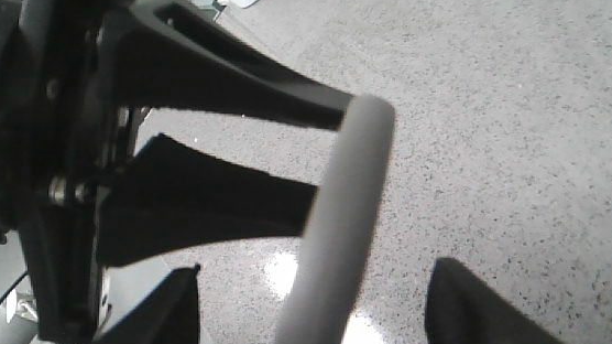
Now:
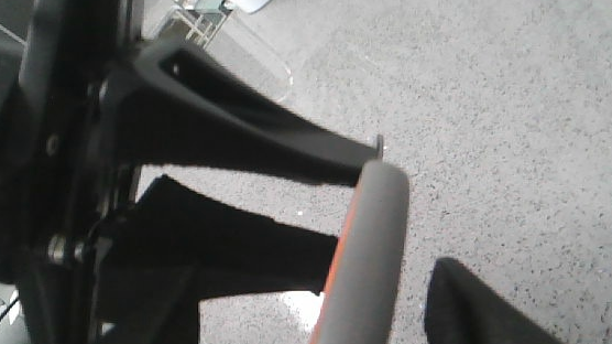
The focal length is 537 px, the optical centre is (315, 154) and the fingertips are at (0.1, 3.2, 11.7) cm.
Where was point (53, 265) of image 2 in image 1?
[54, 205]
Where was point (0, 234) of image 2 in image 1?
[3, 172]
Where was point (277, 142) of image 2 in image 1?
[270, 87]
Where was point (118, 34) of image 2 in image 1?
out of view
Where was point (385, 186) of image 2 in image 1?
[370, 113]
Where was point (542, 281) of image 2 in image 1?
[534, 253]
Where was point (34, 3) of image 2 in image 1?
out of view
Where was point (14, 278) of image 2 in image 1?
[16, 219]
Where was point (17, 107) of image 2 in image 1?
[17, 49]
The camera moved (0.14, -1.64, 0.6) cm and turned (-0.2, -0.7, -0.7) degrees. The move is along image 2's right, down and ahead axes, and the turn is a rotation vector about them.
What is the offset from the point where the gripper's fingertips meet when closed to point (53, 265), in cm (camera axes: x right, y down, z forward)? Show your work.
Same point in image 1: (54, 205)
Lens distortion: small
Corrected for the turn = (54, 205) rotated by (0.2, 0.7, 0.7) degrees = (62, 200)
Shift in y = 200 - 265 = -65 px
Pixels from centre = 200 - 154 = 46 px
Depth = (focal length * move down - pixels from centre * move ahead) / shift = (537 * (-1.64) - 46 * 0.6) / (-65) = (-880.68 - 27.6) / (-65) = -908.28 / (-65) = 14.0 cm
Right of the camera = (x - centre x) * depth / focal length = (53 - 315) * 14.0 / 537 = -6.8 cm
Down from the camera = (y - centre y) * depth / focal length = (265 - 154) * 14.0 / 537 = 2.9 cm
From the fingertips = (right, down, depth) - fingertips = (-6.8, 2.9, 14.0) - (0.1, 3.2, 11.7) = (-6.9, -0.3, 2.3) cm
Between the fingers? no
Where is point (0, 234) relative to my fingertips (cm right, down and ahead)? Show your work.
Same point in image 1: (3, 172)
Lens distortion: small
Corrected for the turn = (3, 172) rotated by (0.2, 0.7, 0.7) degrees = (12, 166)
Shift in y = 166 - 234 = -68 px
Pixels from centre = 166 - 154 = 12 px
Depth = (focal length * move down - pixels from centre * move ahead) / shift = (537 * (-1.64) - 12 * 0.6) / (-68) = (-880.68 - 7.2) / (-68) = -887.88 / (-68) = 13.1 cm
Right of the camera = (x - centre x) * depth / focal length = (0 - 315) * 13.1 / 537 = -7.7 cm
Down from the camera = (y - centre y) * depth / focal length = (234 - 154) * 13.1 / 537 = 2.0 cm
From the fingertips = (right, down, depth) - fingertips = (-7.7, 2.0, 13.1) - (0.1, 3.2, 11.7) = (-7.8, -1.2, 1.4) cm
Between the fingers? no
